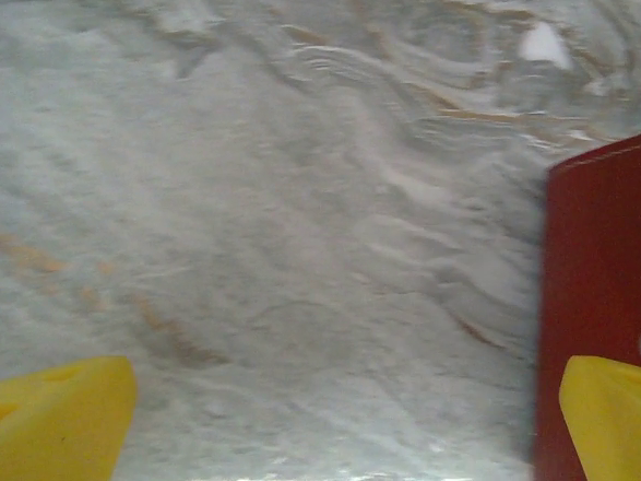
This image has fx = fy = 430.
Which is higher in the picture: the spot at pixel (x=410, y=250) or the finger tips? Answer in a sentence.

In the picture, the spot at pixel (x=410, y=250) appears higher than the finger tips.

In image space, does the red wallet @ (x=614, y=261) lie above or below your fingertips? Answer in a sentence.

The red wallet @ (x=614, y=261) appears above the fingertips in the photo.

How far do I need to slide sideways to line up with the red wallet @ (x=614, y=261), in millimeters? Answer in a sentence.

The lateral move that lines the hand up with the red wallet @ (x=614, y=261) is 71 millimeters right.

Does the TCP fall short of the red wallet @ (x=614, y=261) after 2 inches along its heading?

No.

